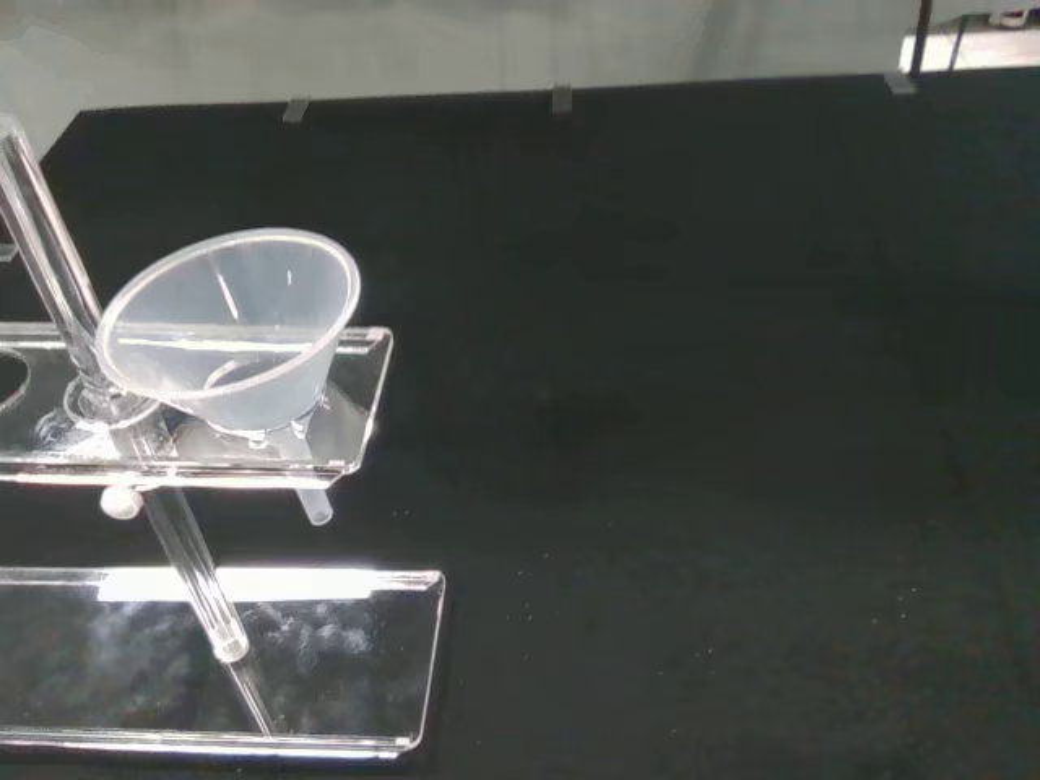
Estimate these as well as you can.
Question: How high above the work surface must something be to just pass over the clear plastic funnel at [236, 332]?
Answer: approximately 8.7 in

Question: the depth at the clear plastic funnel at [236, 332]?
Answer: approximately 14.4 in

